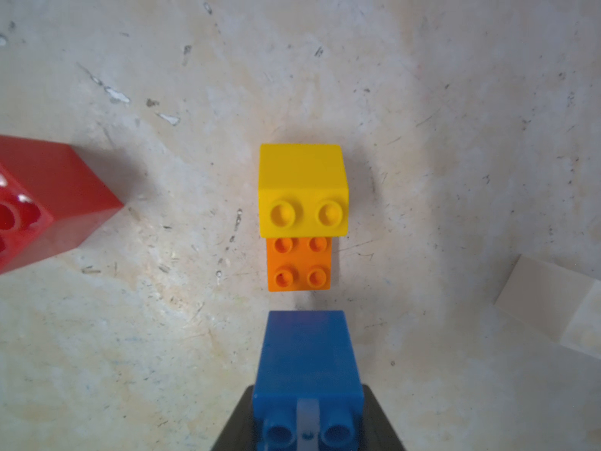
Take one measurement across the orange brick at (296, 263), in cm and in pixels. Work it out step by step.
Real span: about 2.9 cm
Edges: (267, 265), (331, 262)
Span in the image = sqrt((331 - 267)^2 + (265 - 262)^2) = 64 px
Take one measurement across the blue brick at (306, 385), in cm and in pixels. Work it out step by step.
Real span: about 3.0 cm
Edges: (254, 385), (360, 385)
Span in the image = 360 - 254 = 106 px
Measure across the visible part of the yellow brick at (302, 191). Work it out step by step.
Real span: about 3.0 cm
Edges: (258, 191), (348, 191)
Span in the image = 348 - 258 = 90 px
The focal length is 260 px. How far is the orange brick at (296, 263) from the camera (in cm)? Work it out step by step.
Distance = focal length * real span / span in the image = 260 * 2.9 / 64 = 11.8 cm
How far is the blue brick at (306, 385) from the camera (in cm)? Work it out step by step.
Distance = focal length * real span / span in the image = 260 * 3.0 / 106 = 7.4 cm
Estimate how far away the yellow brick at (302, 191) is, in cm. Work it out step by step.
Distance = focal length * real span / span in the image = 260 * 3.0 / 90 = 8.7 cm
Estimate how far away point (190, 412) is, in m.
0.152
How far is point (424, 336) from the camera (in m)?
0.153
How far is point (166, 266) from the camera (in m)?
0.129
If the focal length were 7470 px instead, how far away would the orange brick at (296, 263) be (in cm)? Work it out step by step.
Distance = focal length * real span / span in the image = 7470 * 2.9 / 64 = 338.5 cm
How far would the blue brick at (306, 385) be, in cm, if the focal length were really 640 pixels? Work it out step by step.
Distance = focal length * real span / span in the image = 640 * 3.0 / 106 = 18.1 cm
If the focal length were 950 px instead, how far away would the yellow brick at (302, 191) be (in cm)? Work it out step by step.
Distance = focal length * real span / span in the image = 950 * 3.0 / 90 = 31.7 cm
